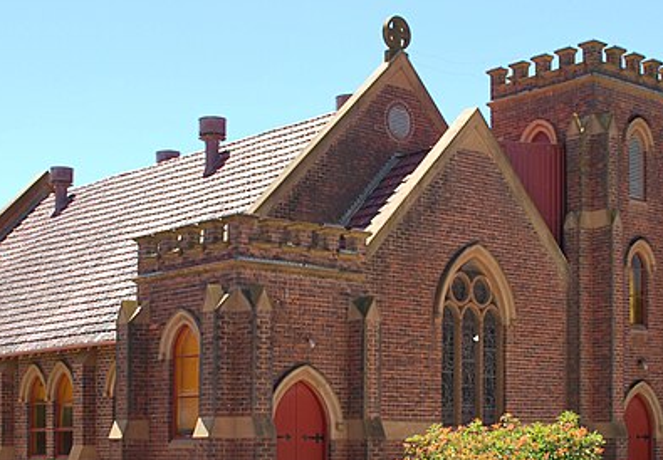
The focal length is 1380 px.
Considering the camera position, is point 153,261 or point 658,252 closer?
point 153,261

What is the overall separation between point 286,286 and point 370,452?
3.49m

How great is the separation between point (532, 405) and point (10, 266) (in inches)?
599

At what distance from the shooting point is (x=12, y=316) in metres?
33.8

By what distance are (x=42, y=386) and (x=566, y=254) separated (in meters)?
12.3

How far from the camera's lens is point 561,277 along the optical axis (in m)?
30.6

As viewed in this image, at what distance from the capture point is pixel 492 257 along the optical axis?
1138 inches

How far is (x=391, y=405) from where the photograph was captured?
2639cm

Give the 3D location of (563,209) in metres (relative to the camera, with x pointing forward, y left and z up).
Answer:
(31.62, -5.28, 0.48)

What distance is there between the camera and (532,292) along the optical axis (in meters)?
29.9

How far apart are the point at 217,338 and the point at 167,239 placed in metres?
2.75

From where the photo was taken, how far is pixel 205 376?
78.2 feet

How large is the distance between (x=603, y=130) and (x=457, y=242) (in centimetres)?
537

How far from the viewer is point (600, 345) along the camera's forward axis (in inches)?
1204

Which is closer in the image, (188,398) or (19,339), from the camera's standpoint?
(188,398)

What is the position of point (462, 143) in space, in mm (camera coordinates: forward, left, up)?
(28613, -2704, 1785)

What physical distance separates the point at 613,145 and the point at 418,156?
16.3 feet

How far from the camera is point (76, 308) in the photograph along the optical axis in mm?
31257

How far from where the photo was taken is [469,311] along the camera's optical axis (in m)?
28.6

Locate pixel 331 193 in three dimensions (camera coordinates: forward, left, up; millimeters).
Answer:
(28654, 1, 747)

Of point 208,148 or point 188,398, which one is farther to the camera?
point 208,148
